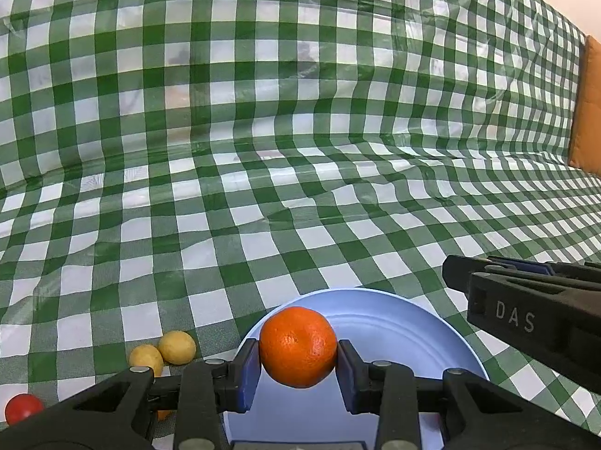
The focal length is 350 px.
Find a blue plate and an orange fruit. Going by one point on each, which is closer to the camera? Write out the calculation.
Blue plate: at (385, 326), depth ≈ 28.1 cm
Orange fruit: at (297, 342), depth ≈ 13.8 cm
Compare the depths: 13.8 < 28.1
Closer to the camera: orange fruit
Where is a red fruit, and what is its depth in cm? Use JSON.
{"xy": [22, 405], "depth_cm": 16.5}
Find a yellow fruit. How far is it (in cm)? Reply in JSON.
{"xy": [176, 347], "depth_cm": 23.8}
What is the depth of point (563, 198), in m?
0.572
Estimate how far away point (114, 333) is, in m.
0.247
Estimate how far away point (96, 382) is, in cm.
21.6
